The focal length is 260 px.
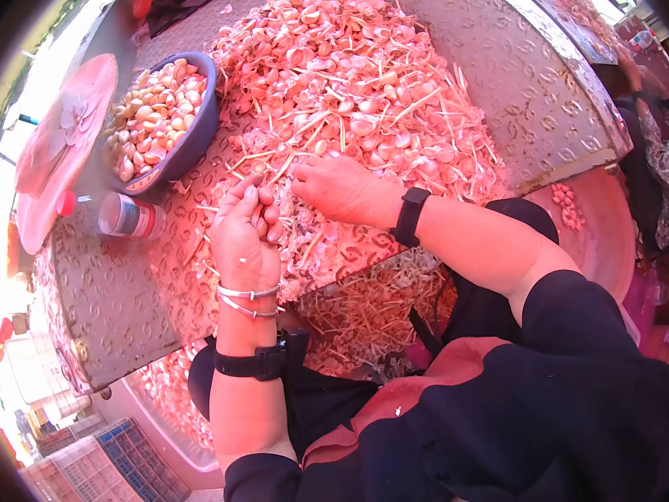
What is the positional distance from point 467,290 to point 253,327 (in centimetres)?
28.2

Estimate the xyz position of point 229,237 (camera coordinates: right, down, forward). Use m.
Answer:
(-0.094, -0.013, 0.218)

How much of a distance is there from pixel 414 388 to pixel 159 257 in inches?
18.35

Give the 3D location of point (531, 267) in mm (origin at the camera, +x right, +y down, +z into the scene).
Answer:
(183, 13, 188)

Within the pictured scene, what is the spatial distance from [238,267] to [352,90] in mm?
290

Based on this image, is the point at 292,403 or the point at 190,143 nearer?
the point at 292,403

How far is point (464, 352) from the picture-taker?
24.7 cm

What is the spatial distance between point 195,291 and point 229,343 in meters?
0.223

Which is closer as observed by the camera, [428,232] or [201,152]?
[428,232]

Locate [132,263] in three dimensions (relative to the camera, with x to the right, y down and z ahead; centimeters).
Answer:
(-36.4, 1.8, 35.8)

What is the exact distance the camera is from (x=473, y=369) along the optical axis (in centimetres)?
23.2

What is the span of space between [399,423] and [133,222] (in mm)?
466

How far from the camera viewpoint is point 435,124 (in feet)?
1.104

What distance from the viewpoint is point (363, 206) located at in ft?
0.946

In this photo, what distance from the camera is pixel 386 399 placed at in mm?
292

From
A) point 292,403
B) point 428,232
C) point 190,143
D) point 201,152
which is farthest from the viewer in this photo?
point 201,152

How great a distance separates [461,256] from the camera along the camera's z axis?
0.777 feet

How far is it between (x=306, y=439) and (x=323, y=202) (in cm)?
32.0

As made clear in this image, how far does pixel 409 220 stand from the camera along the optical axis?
262mm

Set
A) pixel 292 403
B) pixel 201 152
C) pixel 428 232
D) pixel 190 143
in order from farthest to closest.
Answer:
1. pixel 201 152
2. pixel 190 143
3. pixel 292 403
4. pixel 428 232

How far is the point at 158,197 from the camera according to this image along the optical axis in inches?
16.36

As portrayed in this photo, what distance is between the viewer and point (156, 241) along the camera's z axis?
41.3 cm
